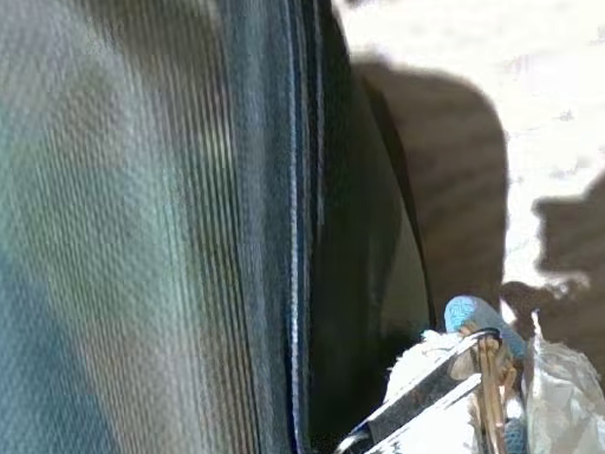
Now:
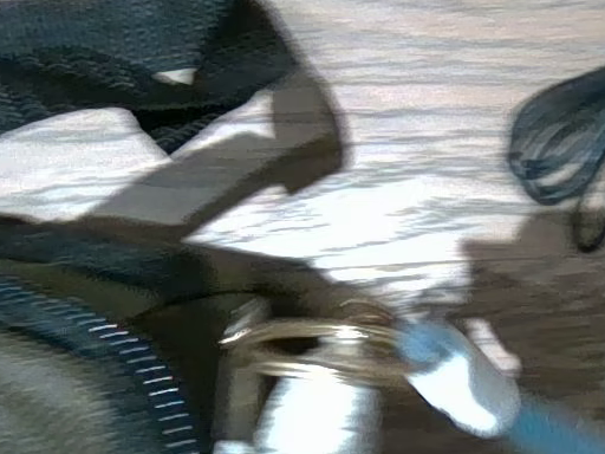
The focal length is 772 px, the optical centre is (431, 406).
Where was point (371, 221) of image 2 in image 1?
[598, 84]
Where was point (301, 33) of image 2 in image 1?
out of view
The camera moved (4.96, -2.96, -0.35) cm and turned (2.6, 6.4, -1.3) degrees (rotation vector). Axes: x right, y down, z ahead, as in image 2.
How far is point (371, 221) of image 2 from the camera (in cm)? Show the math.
Same point in image 1: (598, 84)
Lens distortion: small
With the camera's turn undone = (598, 84) rotated by (-2.6, -6.4, 1.3) degrees = (514, 132)
Shift in x = 514 - 371 = 143 px
Pixels from centre = 514 - 431 = 83 px
Depth = (focal length * move right - pixels from centre * move ahead) / shift = (772 * 4.96 - 83 * (-0.35)) / 143 = (3829.12 - (-29.05)) / 143 = 3858.17 / 143 = 27.0 cm
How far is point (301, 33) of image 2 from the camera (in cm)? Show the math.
Same point in image 1: out of view, so can't triangulate
Depth by eye ~ 25.8 cm
